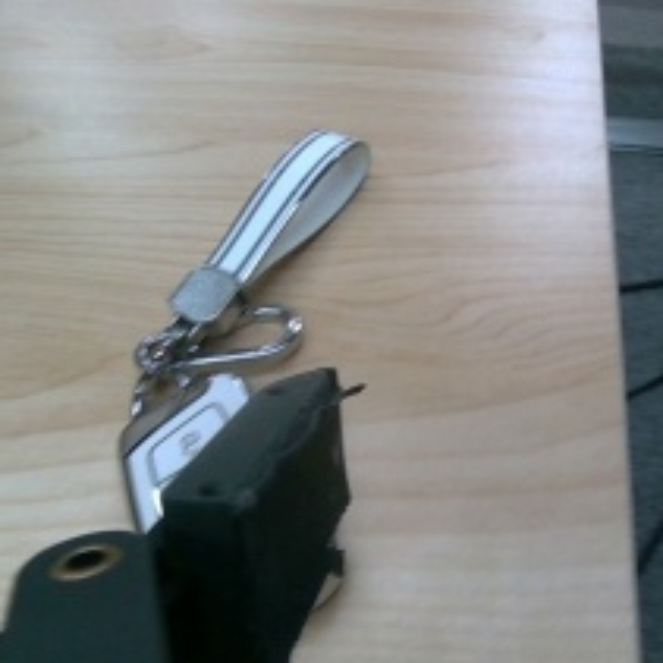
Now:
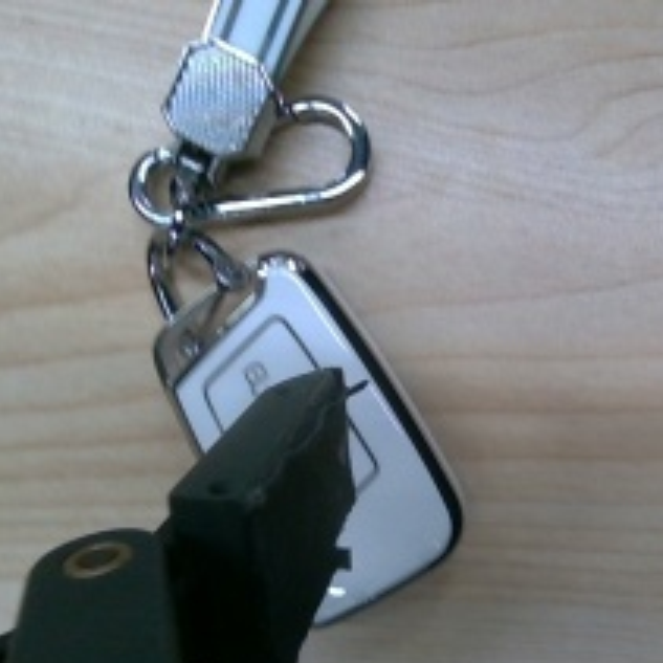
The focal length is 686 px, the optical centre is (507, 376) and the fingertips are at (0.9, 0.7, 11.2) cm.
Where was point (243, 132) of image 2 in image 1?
[217, 309]
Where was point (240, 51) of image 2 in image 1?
[223, 271]
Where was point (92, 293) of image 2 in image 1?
[90, 422]
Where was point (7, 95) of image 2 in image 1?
[76, 316]
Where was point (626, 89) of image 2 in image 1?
[475, 298]
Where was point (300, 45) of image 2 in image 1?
[263, 273]
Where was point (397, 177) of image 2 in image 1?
[319, 349]
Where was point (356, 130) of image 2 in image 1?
[295, 318]
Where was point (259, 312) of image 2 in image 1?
[203, 400]
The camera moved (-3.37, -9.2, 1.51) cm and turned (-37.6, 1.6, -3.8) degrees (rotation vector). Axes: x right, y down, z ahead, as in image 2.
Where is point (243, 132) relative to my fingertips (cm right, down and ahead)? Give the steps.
Match in image 1: (217, 309)
Lens distortion: small
Without the rotation = (217, 309) rotated by (37.6, -1.6, 3.8) degrees = (103, -307)
Disparity in y = -307 - 132 = -439 px
Pixels from centre = -307 - 376 = -683 px
Depth = (focal length * move down - pixels from centre * move ahead) / disparity = (686 * (-9.2) - (-683) * 1.51) / (-439) = (-6311.2 - (-1031.33)) / (-439) = -5279.87 / (-439) = 12.0 cm
Right of the camera = (x - centre x) * depth / focal length = (243 - 507) * 12.0 / 686 = -4.6 cm
Down from the camera = (y - centre y) * depth / focal length = (132 - 376) * 12.0 / 686 = -4.3 cm
Offset = (right, down, depth) - fingertips = (-4.6, -4.3, 12.0) - (0.9, 0.7, 11.2) = (-5.5, -5.0, 0.8) cm
Is that point where the fingertips would close? no
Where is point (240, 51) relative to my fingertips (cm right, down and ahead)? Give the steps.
Match in image 1: (223, 271)
Lens distortion: small
Without the rotation = (223, 271) rotated by (37.6, -1.6, 3.8) degrees = (96, -385)
Disparity in y = -385 - 51 = -436 px
Pixels from centre = -385 - 376 = -761 px
Depth = (focal length * move down - pixels from centre * move ahead) / disparity = (686 * (-9.2) - (-761) * 1.51) / (-436) = (-6311.2 - (-1149.11)) / (-436) = -5162.09 / (-436) = 11.8 cm
Right of the camera = (x - centre x) * depth / focal length = (240 - 507) * 11.8 / 686 = -4.6 cm
Down from the camera = (y - centre y) * depth / focal length = (51 - 376) * 11.8 / 686 = -5.6 cm
Offset = (right, down, depth) - fingertips = (-4.6, -5.6, 11.8) - (0.9, 0.7, 11.2) = (-5.5, -6.3, 0.6) cm
Is that point where the fingertips would close? no
